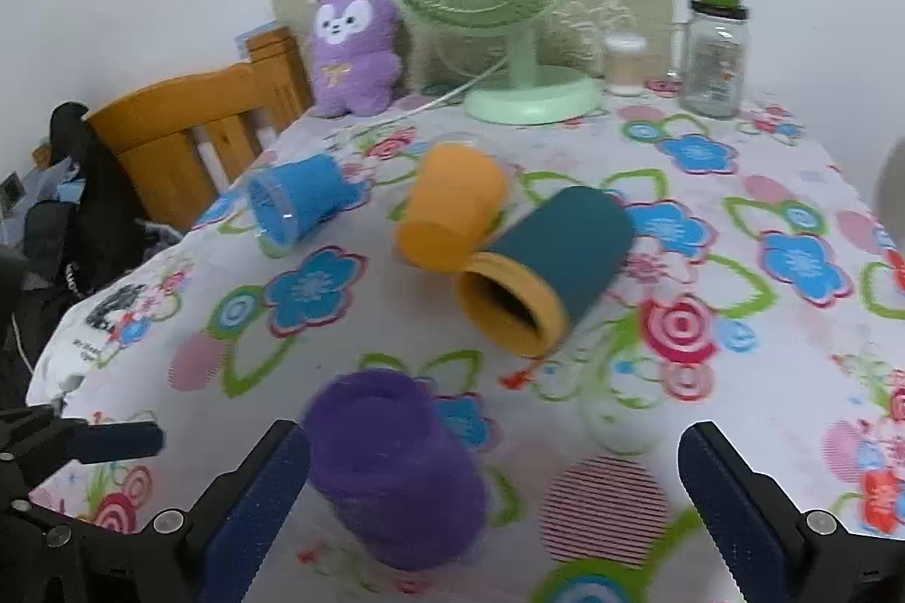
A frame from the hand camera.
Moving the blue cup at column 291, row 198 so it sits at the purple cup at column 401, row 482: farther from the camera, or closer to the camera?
closer
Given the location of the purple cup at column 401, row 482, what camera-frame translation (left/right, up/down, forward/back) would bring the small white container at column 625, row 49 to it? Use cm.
19.4 cm to the left, then 36.8 cm down, then 35.4 cm back
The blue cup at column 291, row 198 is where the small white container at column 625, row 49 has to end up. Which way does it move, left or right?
left
